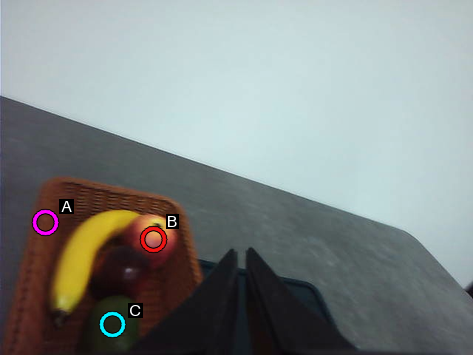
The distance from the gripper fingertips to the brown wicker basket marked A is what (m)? Around 0.353 m
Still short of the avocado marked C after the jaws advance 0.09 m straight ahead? Yep
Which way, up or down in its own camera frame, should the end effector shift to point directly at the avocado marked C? Down
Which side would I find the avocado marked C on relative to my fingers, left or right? Left
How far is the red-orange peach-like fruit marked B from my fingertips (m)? Around 0.336 m
